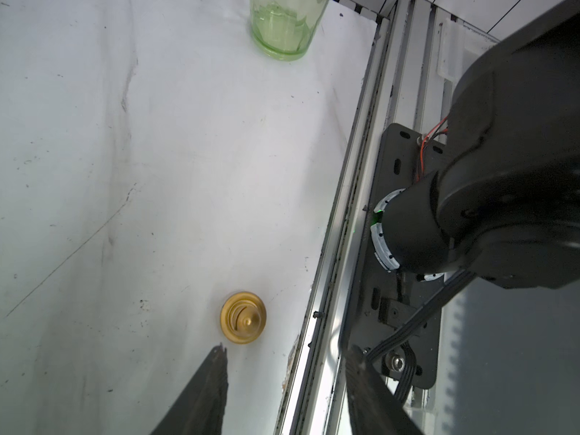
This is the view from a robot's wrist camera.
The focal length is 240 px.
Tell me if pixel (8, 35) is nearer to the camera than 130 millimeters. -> No
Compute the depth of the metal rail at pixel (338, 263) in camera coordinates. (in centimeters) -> ~18.5 centimeters
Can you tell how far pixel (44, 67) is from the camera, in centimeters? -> ~16.9 centimeters
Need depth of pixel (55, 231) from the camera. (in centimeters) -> ~14.4 centimeters
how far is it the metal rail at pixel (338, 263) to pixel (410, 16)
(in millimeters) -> ~280 millimeters
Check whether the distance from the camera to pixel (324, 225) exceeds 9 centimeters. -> Yes
